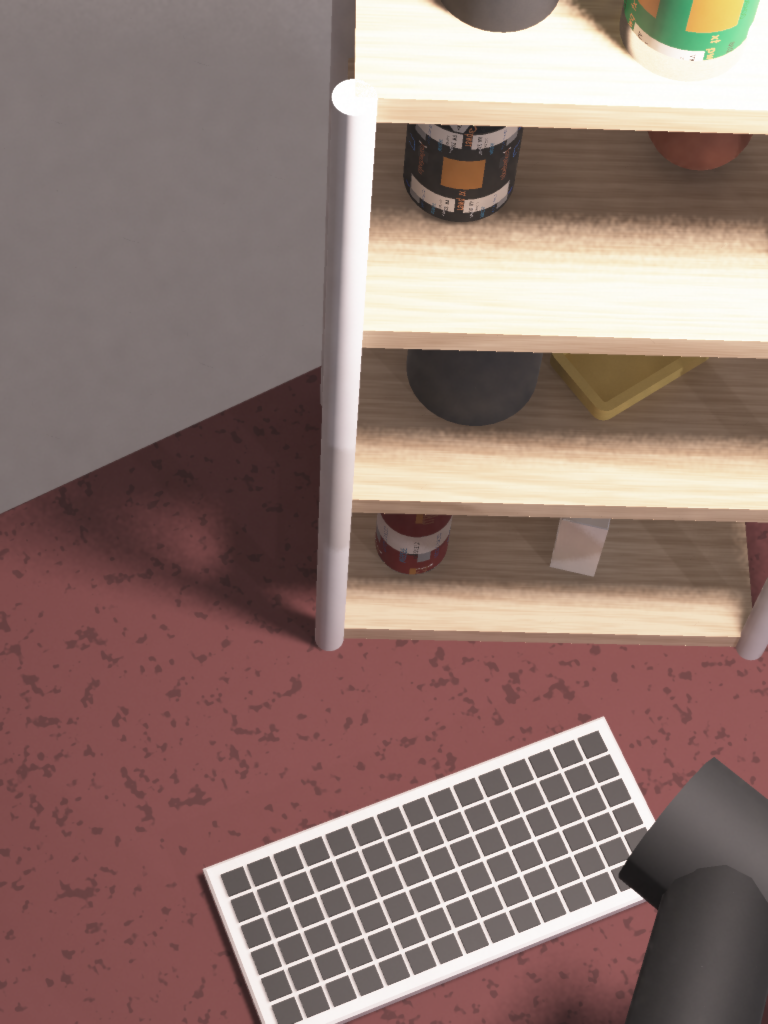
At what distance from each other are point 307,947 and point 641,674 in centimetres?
31.5

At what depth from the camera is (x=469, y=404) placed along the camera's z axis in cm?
130.0

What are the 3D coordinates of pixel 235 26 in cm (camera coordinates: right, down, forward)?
(-19.3, -63.1, 267.7)

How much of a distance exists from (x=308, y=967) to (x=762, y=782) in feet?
1.139

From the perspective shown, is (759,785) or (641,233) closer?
(641,233)

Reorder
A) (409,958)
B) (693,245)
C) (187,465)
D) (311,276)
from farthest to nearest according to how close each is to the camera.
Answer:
1. (311,276)
2. (187,465)
3. (409,958)
4. (693,245)

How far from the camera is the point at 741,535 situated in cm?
152.0

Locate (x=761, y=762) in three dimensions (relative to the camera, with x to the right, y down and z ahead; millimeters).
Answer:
(267, 177, 1458)

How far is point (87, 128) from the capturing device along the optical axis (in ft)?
8.504

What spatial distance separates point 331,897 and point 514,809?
0.460 feet

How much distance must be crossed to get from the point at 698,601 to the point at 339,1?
54.5 cm

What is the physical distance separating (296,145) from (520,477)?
1.373 metres

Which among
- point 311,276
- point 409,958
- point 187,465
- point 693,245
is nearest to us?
point 693,245

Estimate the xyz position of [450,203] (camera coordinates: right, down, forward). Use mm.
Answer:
(37, -170, 1133)

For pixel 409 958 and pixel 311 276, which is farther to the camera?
pixel 311 276

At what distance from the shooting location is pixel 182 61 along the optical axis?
2.647 m

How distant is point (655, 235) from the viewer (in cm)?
115.7

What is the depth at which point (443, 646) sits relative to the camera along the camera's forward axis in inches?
58.58

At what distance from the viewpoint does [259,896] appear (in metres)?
1.382

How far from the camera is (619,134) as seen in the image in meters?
1.188

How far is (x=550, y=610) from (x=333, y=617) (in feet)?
0.539

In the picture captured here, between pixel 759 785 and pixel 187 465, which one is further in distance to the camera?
pixel 187 465

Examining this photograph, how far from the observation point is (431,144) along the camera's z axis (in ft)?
3.597
